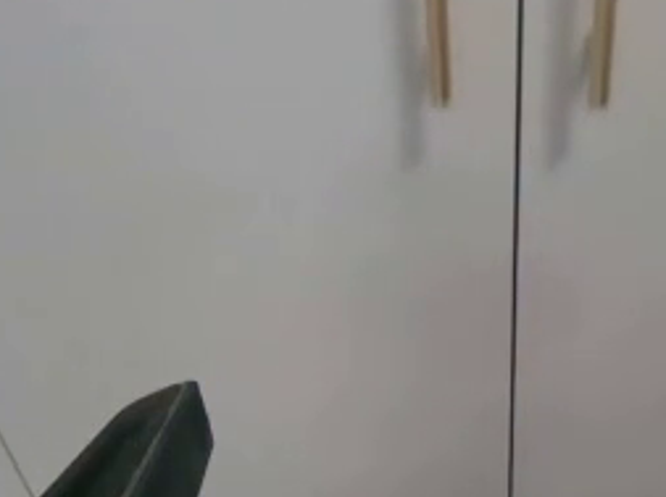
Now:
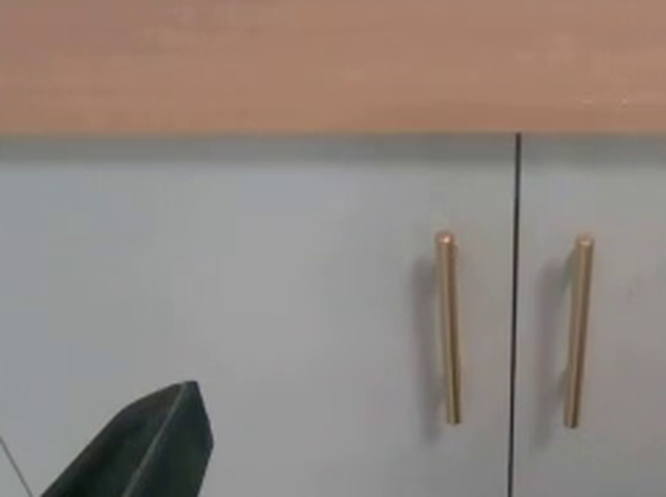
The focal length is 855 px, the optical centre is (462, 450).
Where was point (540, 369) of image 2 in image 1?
[557, 30]
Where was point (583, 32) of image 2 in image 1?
out of view
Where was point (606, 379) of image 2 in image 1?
[644, 46]
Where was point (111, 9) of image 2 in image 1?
out of view
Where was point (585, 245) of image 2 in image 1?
out of view
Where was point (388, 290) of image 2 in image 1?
out of view
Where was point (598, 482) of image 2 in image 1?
[629, 225]
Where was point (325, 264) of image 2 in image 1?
out of view
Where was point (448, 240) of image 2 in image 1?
out of view
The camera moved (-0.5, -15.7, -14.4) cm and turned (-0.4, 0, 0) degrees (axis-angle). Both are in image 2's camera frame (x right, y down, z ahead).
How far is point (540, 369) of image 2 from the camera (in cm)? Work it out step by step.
In image 1: (557, 30)
Lens distortion: small
Corrected for the turn = (557, 30) rotated by (0.4, 0, 0) degrees = (557, 23)
Disparity in y = 23 - 369 = -346 px
Pixels from centre = 23 - 450 = -427 px
Depth = (focal length * move down - pixels from centre * move ahead) / disparity = (855 * (-15.7) - (-427) * (-14.4)) / (-346) = (-13423.5 - 6148.8) / (-346) = -19572.3 / (-346) = 56.6 cm
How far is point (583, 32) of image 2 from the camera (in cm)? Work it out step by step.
In image 1: out of view, so can't triangulate
Estimated depth ≈ 52.6 cm
